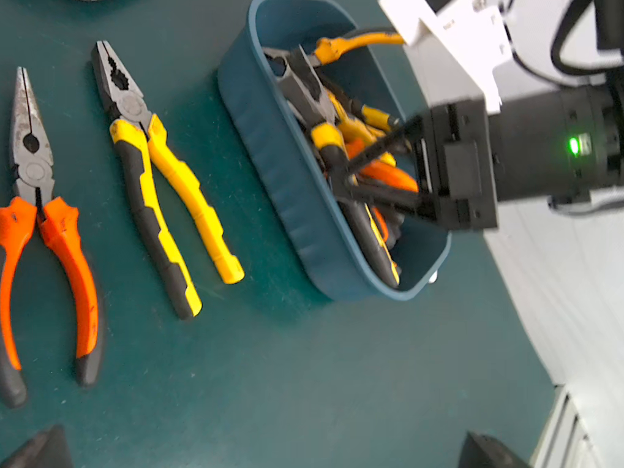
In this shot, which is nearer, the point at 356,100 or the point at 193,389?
the point at 193,389

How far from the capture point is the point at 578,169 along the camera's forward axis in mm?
218

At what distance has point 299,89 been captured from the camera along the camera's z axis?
304 millimetres

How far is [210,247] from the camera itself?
10.76 inches

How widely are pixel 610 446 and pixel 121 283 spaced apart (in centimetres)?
72.2

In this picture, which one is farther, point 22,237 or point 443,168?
point 443,168

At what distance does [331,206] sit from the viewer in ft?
0.933

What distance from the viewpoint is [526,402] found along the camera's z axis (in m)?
0.557

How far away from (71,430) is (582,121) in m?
0.287

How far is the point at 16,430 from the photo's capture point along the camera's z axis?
6.92 inches

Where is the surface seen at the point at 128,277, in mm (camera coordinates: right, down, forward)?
(-109, 24, 234)

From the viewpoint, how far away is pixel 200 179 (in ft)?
0.960

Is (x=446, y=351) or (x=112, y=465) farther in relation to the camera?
(x=446, y=351)

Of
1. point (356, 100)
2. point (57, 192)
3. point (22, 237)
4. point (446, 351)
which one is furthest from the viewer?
point (446, 351)

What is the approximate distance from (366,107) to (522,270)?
396mm

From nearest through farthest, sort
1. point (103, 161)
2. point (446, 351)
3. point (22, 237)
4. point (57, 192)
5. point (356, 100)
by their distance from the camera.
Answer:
point (22, 237) → point (57, 192) → point (103, 161) → point (356, 100) → point (446, 351)

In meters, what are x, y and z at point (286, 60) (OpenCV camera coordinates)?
(-0.023, -0.137, 0.345)

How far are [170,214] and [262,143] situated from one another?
0.088 metres

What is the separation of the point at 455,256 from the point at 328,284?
10.82 inches

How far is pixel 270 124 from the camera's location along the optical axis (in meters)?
0.296

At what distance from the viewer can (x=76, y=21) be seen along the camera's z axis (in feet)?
0.842

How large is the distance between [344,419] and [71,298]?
21.6cm

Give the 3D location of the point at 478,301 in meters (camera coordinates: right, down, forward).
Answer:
(0.205, 0.078, 0.549)
